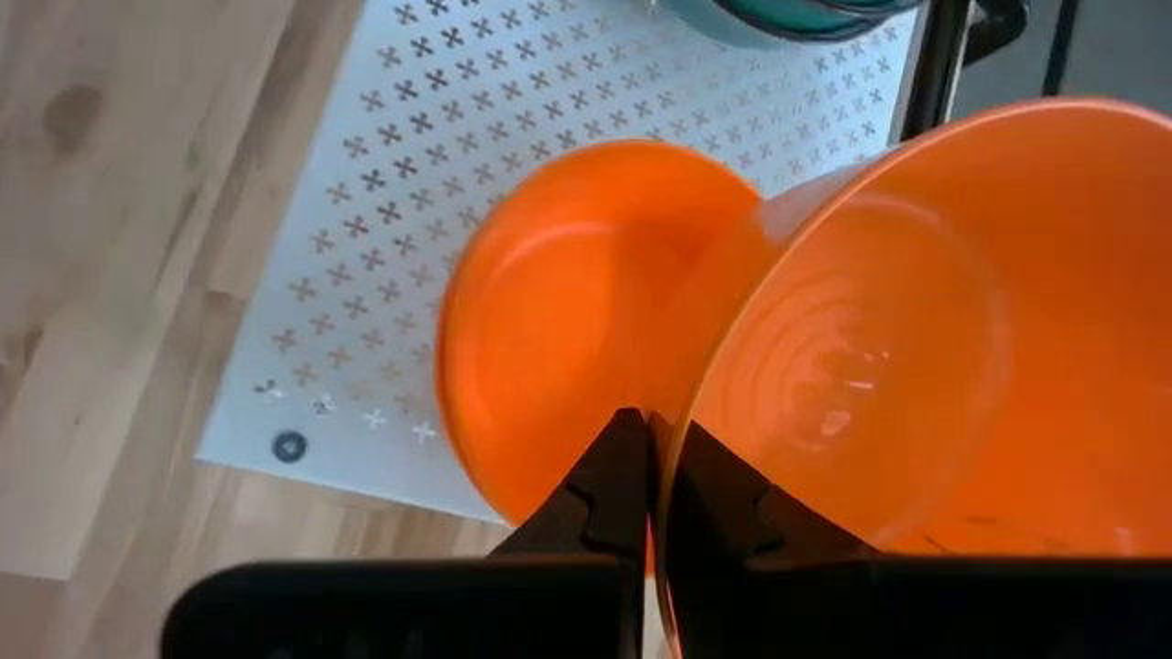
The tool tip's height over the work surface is twenty-four centimetres.
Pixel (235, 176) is zero centimetres above the work surface.
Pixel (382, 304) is fourteen centimetres above the work surface.
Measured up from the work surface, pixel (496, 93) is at fourteen centimetres.
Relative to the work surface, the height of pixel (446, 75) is fourteen centimetres.
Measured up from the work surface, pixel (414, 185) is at fourteen centimetres.
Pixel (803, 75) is thirteen centimetres above the work surface.
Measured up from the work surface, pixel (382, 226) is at fourteen centimetres.
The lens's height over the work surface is thirty-four centimetres.
